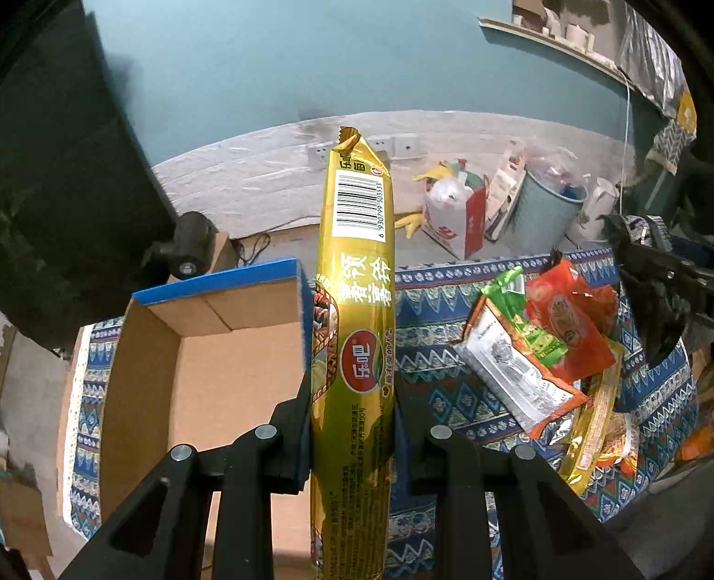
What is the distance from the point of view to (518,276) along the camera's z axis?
305 mm

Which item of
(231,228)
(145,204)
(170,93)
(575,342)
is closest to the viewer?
(575,342)

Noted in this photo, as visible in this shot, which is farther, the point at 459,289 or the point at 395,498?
the point at 459,289

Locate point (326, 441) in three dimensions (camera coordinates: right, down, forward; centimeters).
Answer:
(-1.0, 4.8, 8.1)

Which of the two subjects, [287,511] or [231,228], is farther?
[231,228]

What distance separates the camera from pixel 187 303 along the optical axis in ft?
0.97

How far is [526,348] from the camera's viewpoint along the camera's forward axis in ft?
0.83

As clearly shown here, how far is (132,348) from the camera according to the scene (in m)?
0.25

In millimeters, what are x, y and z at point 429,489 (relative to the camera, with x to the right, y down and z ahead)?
(20, 54, 62)

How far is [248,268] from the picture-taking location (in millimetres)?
262

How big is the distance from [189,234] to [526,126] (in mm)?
1137

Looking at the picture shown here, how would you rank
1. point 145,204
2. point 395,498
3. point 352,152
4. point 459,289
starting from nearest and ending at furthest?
point 352,152
point 395,498
point 459,289
point 145,204

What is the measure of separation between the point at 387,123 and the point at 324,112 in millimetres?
180

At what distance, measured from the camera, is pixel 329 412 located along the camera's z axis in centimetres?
8.4

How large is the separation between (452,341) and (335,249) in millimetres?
266

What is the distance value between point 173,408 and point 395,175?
0.84 metres

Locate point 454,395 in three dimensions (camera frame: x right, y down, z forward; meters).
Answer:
(0.108, 0.115, 0.285)

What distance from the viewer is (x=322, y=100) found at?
63.2cm

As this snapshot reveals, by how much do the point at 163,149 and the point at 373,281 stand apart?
2.952 feet

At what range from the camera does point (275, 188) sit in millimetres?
833

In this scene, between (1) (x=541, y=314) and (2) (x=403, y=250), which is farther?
(2) (x=403, y=250)

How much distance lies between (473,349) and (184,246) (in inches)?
31.42

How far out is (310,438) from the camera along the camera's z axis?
0.275 feet
